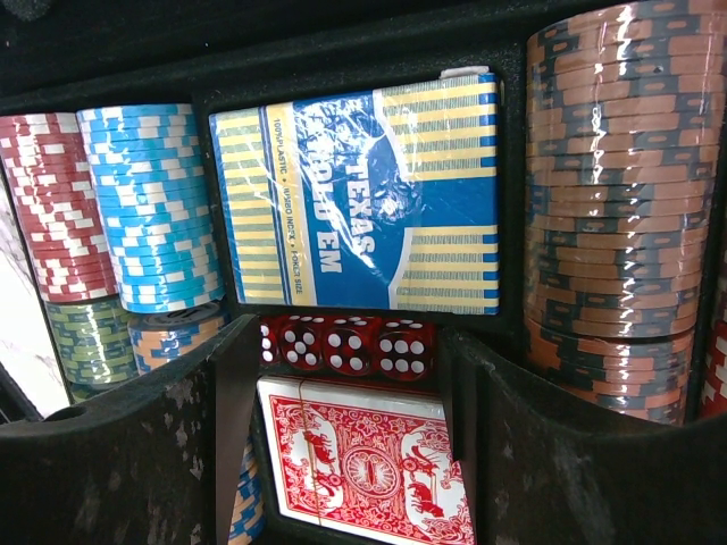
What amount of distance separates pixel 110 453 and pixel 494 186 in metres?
0.101

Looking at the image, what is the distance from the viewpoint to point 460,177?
11.9cm

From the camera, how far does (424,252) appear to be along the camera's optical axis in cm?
12.9

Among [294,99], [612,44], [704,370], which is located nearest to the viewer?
[612,44]

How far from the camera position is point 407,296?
0.135m

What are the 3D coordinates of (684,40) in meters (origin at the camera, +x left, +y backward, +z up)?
(-0.059, -0.081, 0.044)

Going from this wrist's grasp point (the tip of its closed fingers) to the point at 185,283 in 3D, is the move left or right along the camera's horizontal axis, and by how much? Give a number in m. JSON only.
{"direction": "left", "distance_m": 0.056}

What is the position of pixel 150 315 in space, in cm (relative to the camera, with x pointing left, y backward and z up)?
(7.7, -15.7, -1.4)

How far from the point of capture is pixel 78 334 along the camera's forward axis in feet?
0.561

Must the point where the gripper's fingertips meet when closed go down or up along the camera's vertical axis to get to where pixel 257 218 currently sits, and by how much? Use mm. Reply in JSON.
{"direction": "up", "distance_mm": 38}

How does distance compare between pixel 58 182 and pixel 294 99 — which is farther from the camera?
pixel 58 182

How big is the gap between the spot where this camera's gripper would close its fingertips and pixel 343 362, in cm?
1.0

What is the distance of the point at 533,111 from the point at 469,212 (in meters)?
0.030

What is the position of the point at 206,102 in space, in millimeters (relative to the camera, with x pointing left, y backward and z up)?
(52, -143, 56)

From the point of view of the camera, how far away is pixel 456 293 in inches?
5.07

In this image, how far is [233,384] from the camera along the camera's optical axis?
12.0 centimetres

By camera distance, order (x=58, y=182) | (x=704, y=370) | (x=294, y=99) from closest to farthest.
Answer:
(x=704, y=370), (x=294, y=99), (x=58, y=182)

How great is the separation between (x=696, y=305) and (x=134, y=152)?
159mm

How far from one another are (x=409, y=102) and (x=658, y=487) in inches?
4.04

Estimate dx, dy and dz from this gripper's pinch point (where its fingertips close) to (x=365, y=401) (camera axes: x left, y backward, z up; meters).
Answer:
(-0.005, -0.006, -0.024)

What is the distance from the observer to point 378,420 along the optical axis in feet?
0.511

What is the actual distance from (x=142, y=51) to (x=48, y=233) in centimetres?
7.7

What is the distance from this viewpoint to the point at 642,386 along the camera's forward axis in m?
0.101

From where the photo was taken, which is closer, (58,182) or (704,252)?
(704,252)

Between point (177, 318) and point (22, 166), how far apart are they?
3.01 inches

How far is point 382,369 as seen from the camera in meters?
0.147

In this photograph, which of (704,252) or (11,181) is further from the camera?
(11,181)
